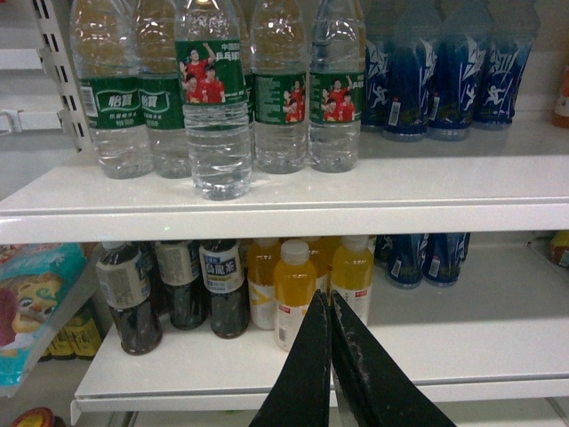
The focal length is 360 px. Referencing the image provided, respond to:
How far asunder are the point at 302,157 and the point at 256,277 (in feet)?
0.693

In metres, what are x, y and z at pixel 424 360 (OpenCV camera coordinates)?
(0.215, 0.222, 0.563)

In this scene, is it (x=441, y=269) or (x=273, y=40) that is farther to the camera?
(x=441, y=269)

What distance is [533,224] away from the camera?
38.3 cm

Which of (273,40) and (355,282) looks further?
(355,282)

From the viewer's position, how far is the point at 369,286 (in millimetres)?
558

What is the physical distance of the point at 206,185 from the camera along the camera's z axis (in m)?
0.376

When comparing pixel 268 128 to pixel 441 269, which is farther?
pixel 441 269

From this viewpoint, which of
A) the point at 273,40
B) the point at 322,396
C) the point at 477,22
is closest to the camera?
the point at 322,396

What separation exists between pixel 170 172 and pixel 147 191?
43 millimetres

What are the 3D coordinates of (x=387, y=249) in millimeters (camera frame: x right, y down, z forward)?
(204, 59, 746)

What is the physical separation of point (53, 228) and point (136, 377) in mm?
288

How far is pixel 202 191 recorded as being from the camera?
38.4 cm

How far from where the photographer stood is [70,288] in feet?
2.033

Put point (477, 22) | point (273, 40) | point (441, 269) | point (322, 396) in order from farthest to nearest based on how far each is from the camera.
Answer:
point (441, 269) → point (477, 22) → point (273, 40) → point (322, 396)

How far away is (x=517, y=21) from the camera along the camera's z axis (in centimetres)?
54.6

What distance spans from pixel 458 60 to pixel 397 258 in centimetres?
36.0

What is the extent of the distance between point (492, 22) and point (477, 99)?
135 millimetres

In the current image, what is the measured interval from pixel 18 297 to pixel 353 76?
582mm

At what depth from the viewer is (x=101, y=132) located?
40.8 cm

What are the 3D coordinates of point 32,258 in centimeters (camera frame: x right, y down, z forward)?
(-46.1, 6.6, 63.4)

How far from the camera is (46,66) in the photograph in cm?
60.4

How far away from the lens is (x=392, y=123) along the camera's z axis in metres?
0.565
